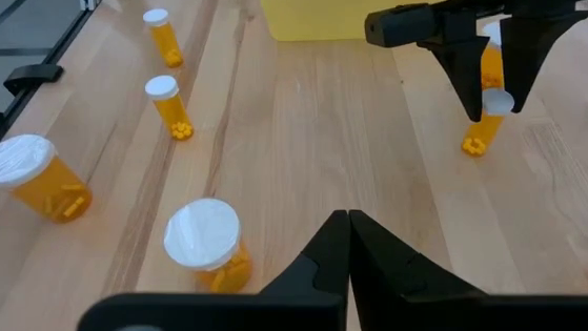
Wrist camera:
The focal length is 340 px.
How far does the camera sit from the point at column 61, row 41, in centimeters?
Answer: 46.5 centimeters
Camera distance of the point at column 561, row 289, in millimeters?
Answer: 227 millimeters
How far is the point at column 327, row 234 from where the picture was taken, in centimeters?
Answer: 8.5 centimeters
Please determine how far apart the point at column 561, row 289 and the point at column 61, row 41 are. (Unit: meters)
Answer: 0.605 meters
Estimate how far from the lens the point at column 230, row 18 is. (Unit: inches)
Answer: 18.9 inches
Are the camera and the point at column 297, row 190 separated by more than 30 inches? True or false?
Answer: false
